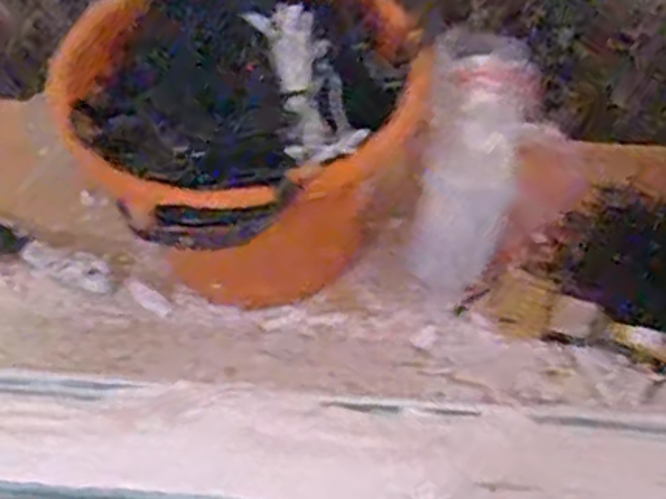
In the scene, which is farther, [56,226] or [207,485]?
[56,226]

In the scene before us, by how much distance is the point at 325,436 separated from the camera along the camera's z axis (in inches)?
25.44

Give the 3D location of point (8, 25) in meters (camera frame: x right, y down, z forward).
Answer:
(-0.529, -0.365, 1.475)

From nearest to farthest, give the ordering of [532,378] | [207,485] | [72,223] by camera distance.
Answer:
1. [207,485]
2. [532,378]
3. [72,223]

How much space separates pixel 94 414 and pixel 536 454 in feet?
1.068

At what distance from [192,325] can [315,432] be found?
0.175 meters

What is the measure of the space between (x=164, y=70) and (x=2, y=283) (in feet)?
0.842

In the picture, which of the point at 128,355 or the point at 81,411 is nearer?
the point at 81,411

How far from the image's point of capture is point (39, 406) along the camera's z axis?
658 mm

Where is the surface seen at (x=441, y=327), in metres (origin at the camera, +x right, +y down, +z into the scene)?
(0.094, 0.068, 0.762)

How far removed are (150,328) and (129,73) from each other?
215 mm

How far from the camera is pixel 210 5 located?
69.4 cm

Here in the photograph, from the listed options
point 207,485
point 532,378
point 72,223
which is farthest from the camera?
point 72,223

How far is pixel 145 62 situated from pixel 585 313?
414mm

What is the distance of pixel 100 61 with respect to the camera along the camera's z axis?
0.688 m

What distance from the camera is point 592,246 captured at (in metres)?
0.777

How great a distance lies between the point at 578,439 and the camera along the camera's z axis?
63.9 cm

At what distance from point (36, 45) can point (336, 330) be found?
0.967m

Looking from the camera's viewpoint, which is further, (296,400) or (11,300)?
(11,300)

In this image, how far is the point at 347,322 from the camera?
2.528 ft

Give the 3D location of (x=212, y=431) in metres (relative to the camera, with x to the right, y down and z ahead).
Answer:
(-0.088, 0.133, 0.643)

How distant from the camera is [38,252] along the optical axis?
809 millimetres

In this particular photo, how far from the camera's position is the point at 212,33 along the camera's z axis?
697 millimetres
